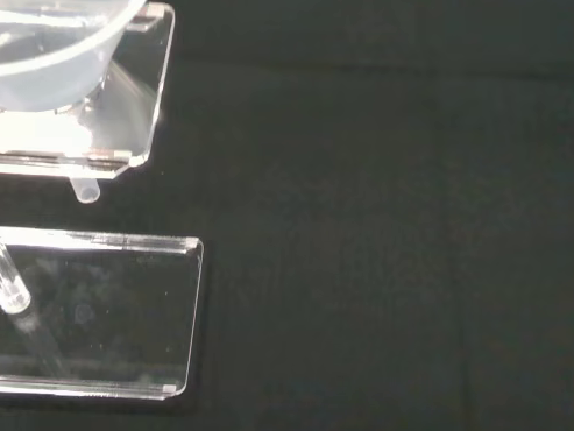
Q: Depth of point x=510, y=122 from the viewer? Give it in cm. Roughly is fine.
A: approximately 49 cm
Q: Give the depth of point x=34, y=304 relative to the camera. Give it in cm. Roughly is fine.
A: approximately 39 cm
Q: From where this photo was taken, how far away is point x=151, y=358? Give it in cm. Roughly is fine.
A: approximately 38 cm
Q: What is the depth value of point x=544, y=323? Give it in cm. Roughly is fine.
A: approximately 41 cm
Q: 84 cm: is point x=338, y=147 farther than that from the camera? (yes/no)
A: no
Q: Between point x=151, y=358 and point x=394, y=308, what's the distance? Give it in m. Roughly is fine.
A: approximately 0.14 m
